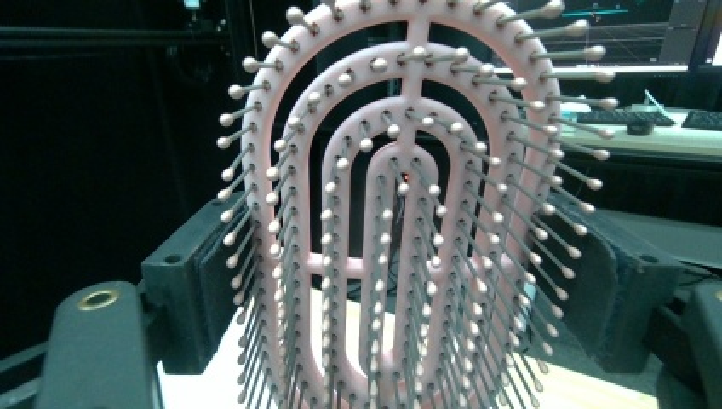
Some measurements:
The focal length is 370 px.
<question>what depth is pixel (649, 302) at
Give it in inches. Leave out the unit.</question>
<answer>2.6</answer>
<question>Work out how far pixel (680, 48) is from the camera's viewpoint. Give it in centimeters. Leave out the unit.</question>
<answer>115.9</answer>
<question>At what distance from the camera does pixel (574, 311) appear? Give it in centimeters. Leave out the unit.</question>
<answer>8.0</answer>
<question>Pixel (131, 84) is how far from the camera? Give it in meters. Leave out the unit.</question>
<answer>1.086</answer>
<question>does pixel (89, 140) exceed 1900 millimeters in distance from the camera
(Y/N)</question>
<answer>N.</answer>
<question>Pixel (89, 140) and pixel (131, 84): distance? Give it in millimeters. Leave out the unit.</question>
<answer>209</answer>
